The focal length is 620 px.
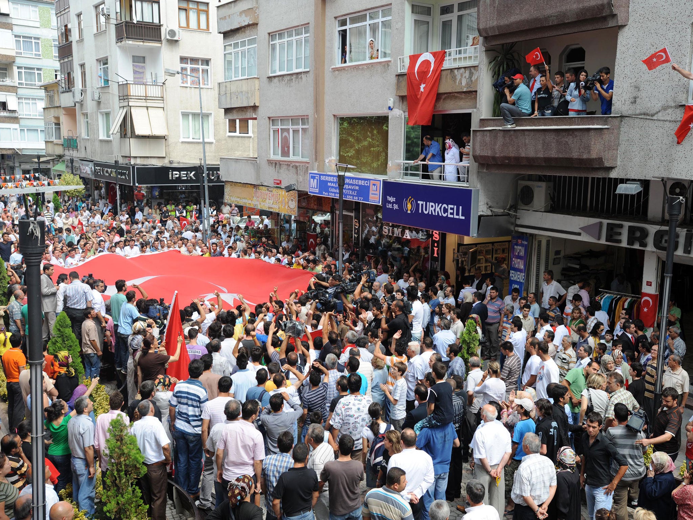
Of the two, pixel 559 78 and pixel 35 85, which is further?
pixel 35 85

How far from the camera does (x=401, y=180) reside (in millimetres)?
17906

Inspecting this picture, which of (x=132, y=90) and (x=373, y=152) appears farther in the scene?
(x=132, y=90)

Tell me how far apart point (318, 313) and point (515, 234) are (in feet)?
21.8

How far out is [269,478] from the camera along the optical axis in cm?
691

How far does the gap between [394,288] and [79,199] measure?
35.3m

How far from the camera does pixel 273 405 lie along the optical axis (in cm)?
769

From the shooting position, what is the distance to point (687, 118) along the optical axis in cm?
1116

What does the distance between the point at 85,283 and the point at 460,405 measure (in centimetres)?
910

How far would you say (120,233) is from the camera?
2969cm

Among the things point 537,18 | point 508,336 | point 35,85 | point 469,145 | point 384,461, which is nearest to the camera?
point 384,461

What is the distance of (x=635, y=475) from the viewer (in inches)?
298

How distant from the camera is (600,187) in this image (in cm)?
1483

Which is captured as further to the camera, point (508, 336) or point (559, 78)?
point (559, 78)

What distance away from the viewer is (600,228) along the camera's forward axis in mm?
13969

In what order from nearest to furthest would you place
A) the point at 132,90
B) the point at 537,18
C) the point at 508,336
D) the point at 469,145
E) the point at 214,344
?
the point at 214,344 → the point at 508,336 → the point at 537,18 → the point at 469,145 → the point at 132,90

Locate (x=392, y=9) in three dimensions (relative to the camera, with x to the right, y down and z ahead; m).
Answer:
(1.33, -7.27, 18.12)

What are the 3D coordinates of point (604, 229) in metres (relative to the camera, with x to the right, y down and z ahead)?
(5.76, -0.69, 13.91)

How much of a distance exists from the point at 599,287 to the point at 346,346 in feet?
29.8

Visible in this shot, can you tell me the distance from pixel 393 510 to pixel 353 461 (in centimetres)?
80

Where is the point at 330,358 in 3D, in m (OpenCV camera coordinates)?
(-0.23, 1.41, 8.91)

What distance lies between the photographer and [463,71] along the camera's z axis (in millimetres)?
16031

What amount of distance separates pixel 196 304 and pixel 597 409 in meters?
8.13
